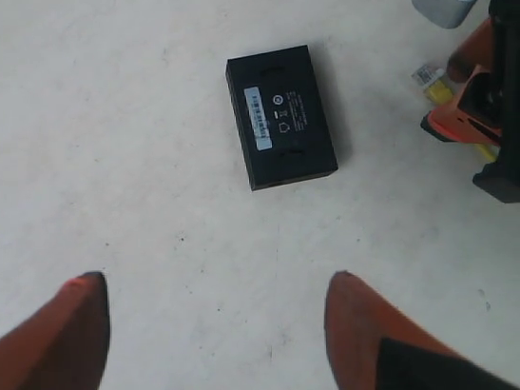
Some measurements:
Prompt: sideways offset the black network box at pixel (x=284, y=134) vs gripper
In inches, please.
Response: right 1.6 inches

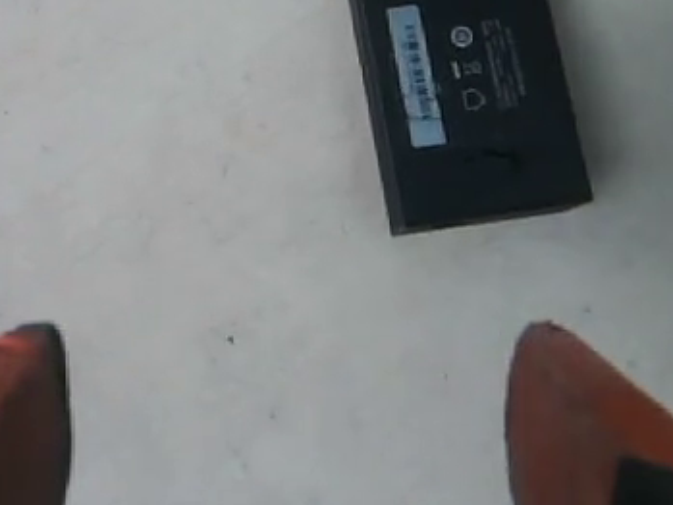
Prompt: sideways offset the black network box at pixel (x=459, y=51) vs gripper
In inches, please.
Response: right 1.8 inches

